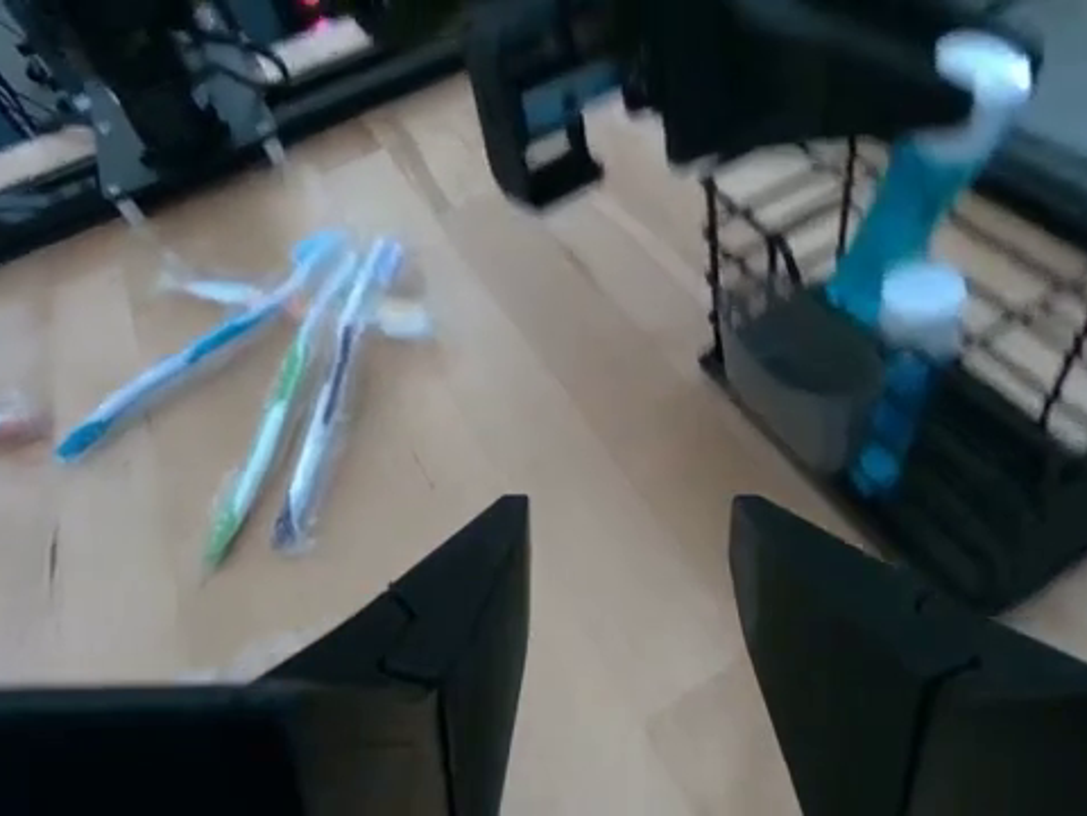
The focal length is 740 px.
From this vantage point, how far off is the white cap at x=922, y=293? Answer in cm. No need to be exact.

Roughly 21cm.

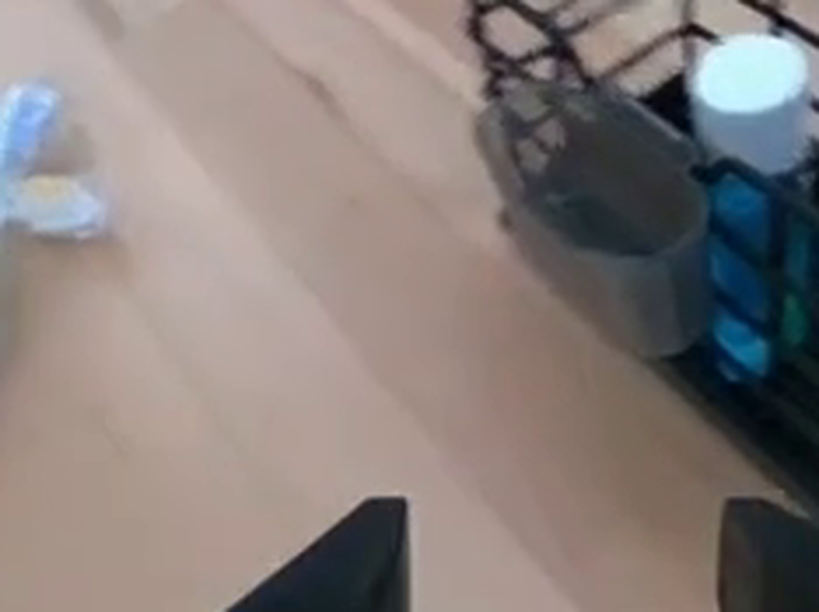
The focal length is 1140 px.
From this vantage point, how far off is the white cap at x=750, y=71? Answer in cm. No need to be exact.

Roughly 22cm.

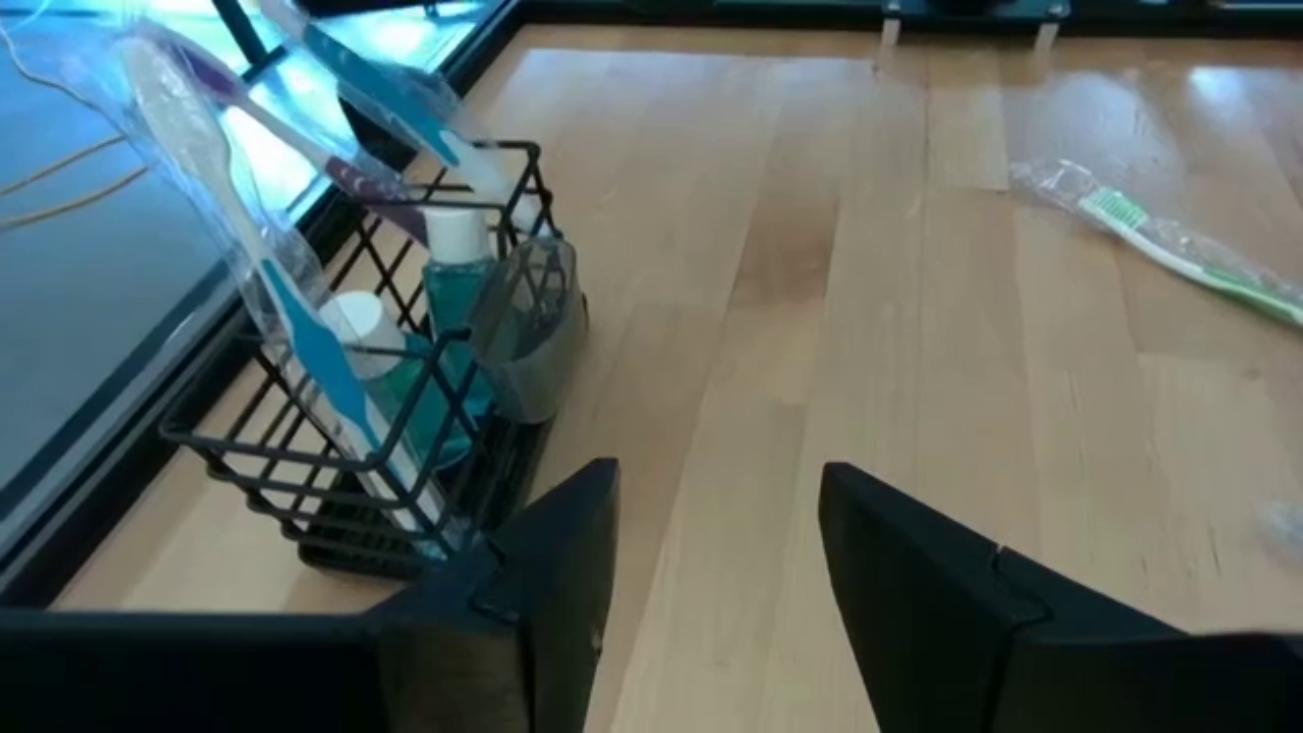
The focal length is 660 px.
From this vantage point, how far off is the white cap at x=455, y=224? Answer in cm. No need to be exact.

Roughly 25cm.

